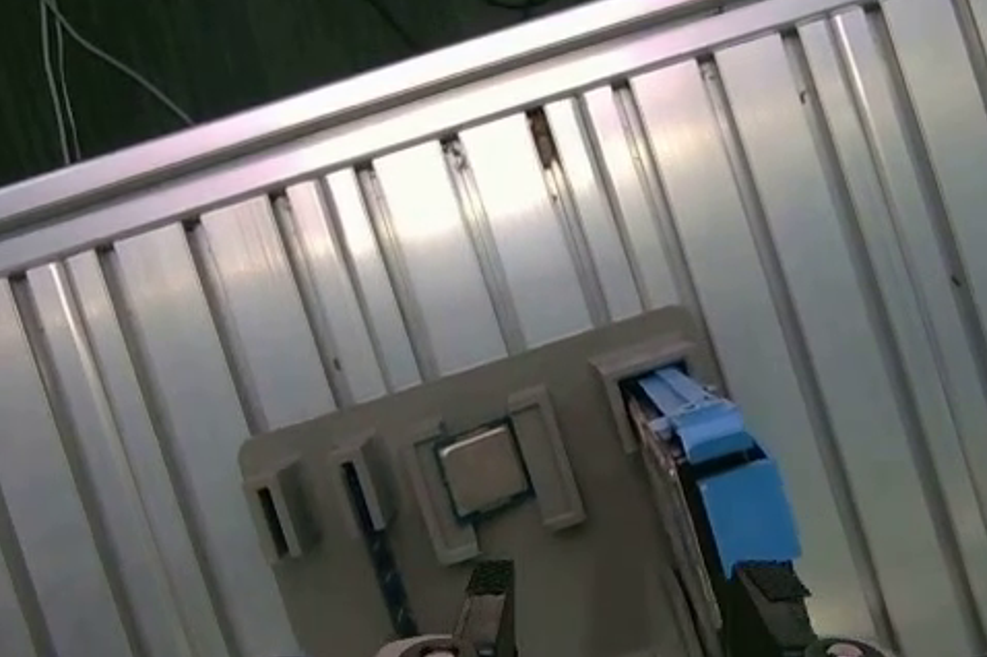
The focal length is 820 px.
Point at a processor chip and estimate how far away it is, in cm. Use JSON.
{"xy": [482, 472], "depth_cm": 34.7}
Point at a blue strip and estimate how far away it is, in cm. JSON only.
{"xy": [729, 494], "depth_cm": 20.6}
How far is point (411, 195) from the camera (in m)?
0.364
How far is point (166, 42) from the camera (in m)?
1.184
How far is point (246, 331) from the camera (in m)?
0.362
